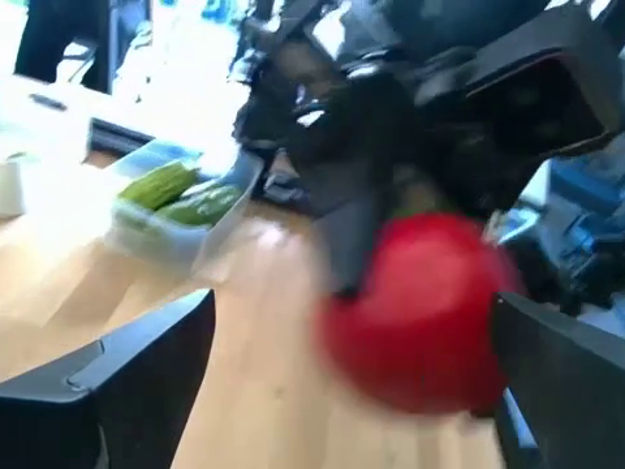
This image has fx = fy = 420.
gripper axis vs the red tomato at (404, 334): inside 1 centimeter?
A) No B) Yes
A

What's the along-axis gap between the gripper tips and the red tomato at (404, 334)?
9 millimeters

